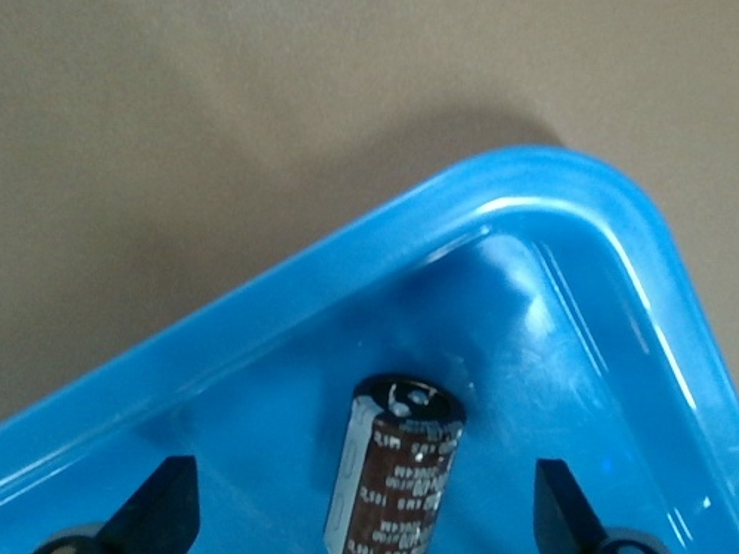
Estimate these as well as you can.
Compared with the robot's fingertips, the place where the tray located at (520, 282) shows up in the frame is higher.
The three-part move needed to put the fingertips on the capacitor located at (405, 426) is 11 mm to the right, 28 mm up and 25 mm back.
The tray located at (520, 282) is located 74 mm from the end effector's fingertips.
